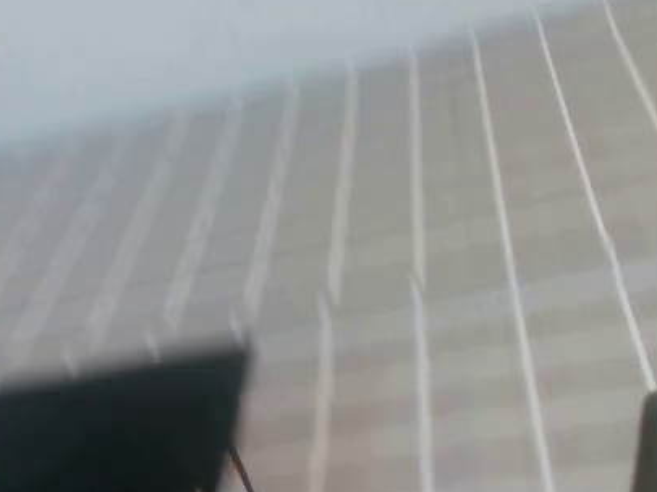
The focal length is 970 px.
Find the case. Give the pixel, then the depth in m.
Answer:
[72, 478], 0.407 m

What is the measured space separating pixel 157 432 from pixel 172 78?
19.83 inches

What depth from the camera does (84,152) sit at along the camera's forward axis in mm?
850

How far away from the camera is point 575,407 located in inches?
16.74

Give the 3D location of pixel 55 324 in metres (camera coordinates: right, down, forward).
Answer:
(-0.169, 0.049, 0.604)

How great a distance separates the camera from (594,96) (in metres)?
0.683

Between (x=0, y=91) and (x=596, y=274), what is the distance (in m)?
0.589

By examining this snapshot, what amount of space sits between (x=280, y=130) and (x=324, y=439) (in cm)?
38.6

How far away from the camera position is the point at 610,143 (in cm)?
61.9

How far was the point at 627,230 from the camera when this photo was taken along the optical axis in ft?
1.741

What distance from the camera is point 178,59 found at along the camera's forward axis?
853 mm

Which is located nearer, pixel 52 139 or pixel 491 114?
pixel 491 114

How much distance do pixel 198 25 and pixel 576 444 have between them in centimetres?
55.2

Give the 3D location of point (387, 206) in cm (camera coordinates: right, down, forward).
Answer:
(3.8, -2.6, 62.5)

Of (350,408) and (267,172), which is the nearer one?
(350,408)

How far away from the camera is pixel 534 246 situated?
1.771 ft

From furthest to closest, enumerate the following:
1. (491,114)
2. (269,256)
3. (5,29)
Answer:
(5,29) → (491,114) → (269,256)

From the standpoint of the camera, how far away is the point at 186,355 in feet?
1.491
